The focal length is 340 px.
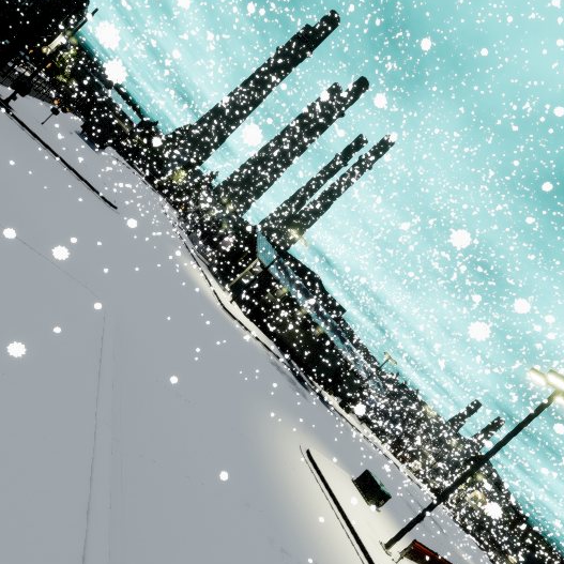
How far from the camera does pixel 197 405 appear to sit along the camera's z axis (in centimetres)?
1051

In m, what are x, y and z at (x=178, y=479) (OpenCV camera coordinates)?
(-2.20, 4.18, 6.92)

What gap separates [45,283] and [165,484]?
215 inches

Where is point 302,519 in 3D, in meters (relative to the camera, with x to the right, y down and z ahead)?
(0.61, 7.45, 10.43)

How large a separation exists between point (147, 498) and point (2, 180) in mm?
11697

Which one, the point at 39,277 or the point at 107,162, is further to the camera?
the point at 107,162

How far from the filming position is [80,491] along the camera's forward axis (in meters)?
4.52

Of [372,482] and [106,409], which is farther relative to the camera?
[372,482]

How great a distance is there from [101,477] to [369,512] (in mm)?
16216

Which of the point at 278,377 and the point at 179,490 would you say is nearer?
the point at 179,490

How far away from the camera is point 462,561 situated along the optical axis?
100ft

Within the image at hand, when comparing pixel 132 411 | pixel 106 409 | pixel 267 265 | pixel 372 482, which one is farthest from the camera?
pixel 267 265

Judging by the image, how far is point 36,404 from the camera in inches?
199

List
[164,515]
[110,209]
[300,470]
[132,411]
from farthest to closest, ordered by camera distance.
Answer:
1. [110,209]
2. [300,470]
3. [132,411]
4. [164,515]

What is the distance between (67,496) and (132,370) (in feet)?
15.3

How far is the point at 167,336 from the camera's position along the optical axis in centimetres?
1301

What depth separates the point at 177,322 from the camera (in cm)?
1549

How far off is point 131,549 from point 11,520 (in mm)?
1975

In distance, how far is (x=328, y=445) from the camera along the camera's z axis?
2217 cm

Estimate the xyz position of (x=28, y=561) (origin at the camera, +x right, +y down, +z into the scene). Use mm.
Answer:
(-2709, 2982, 3387)

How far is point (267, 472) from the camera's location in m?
11.0

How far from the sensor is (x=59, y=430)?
502cm

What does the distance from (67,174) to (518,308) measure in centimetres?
2336
